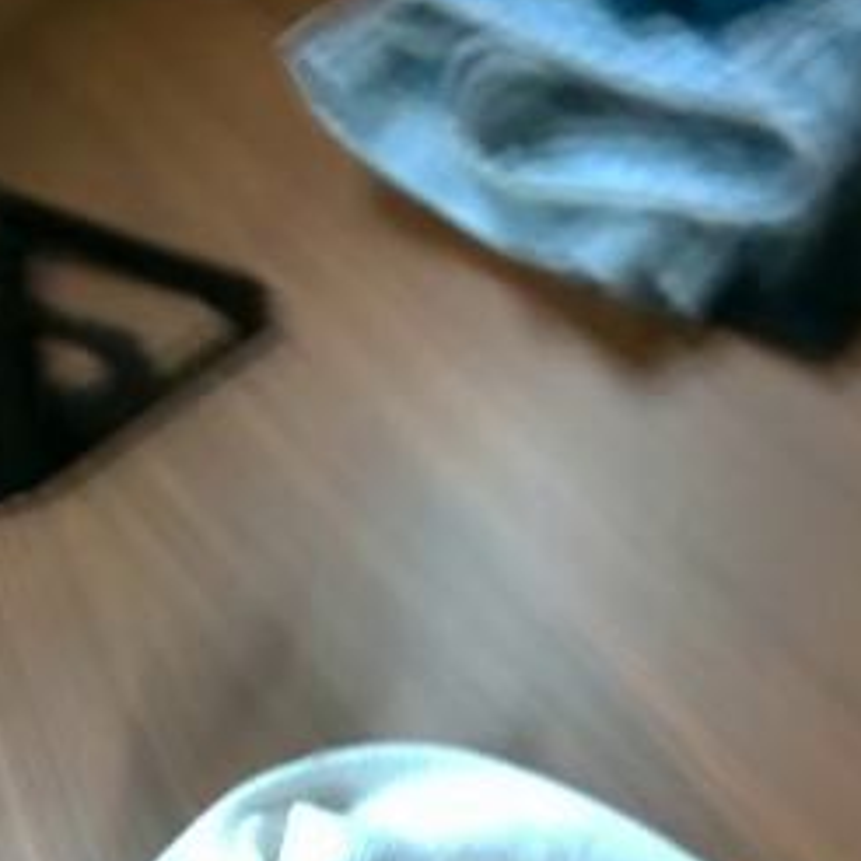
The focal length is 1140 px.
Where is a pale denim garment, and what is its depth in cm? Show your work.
Pixel: (628, 141)
Edge pixels: (663, 15), (663, 306)
Size in the image = 306 − 15 = 291 px
Actual size ≈ 10.2 cm
Depth = focal length × actual size / size in the image = 1140 × 10.2 / 291 = 40.0 cm
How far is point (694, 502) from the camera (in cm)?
39.4
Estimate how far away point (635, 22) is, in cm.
40.4
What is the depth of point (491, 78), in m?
0.42
